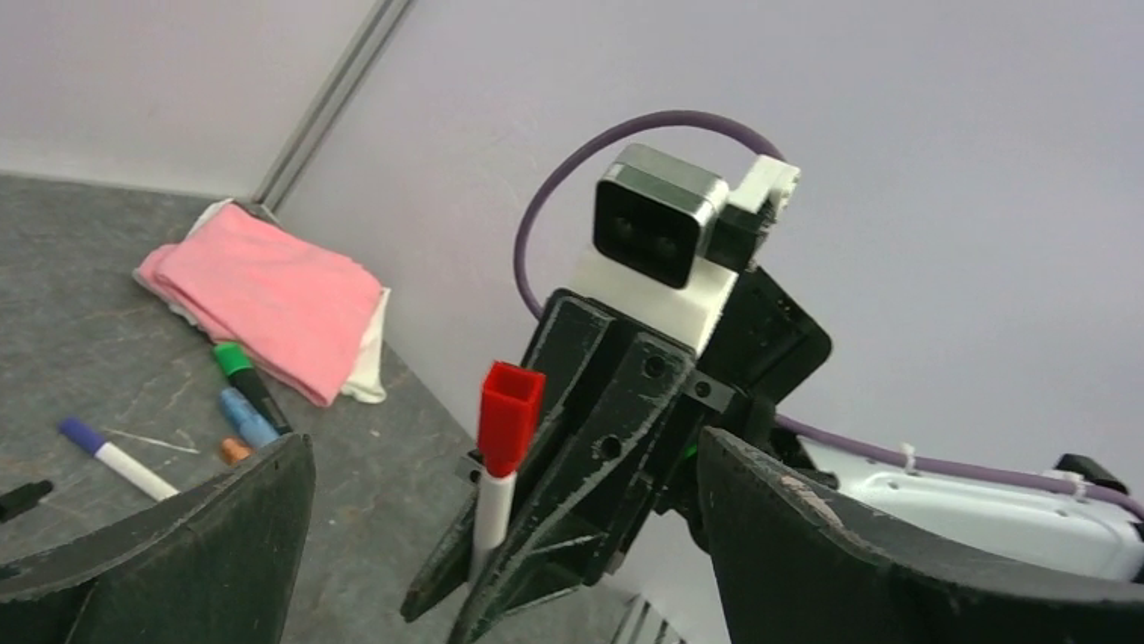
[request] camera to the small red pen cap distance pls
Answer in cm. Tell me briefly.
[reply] The small red pen cap sits 16 centimetres from the camera.
